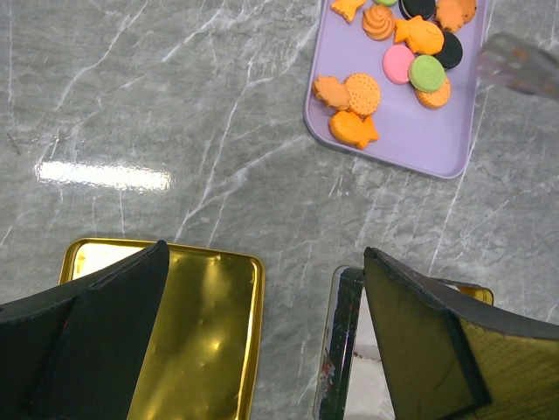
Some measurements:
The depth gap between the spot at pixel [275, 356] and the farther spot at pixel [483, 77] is 10.6 cm.
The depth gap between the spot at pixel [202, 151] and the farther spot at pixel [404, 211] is 7.2 cm.
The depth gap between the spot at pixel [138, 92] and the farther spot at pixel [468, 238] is 11.8 cm.
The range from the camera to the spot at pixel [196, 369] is 31.9 cm.
